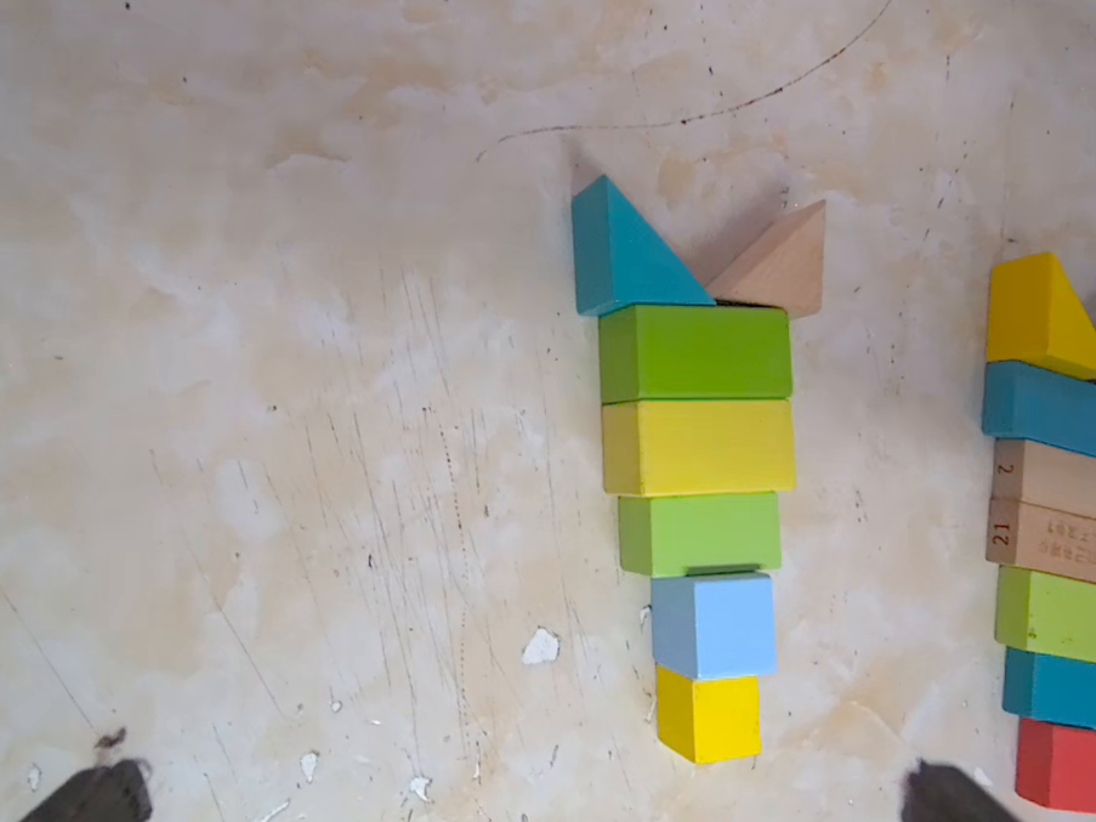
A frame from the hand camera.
To head to the teal block at (1068, 693), should the blue block at (1051, 409) move down or up in the image?
=> down
Where the green block at (671, 349) is the reference, is the teal block at (1068, 693) right or left of it in the photo?
=> right
in the image, relative to the green block at (671, 349), is the blue block at (1051, 409) left or right?
=> right
In terms of width, is the green block at (671, 349) larger than 12 millimeters? (yes/no)
=> yes
The teal block at (1068, 693) remains still. In the picture, must the green block at (671, 349) travel down or up to get to it?
=> down
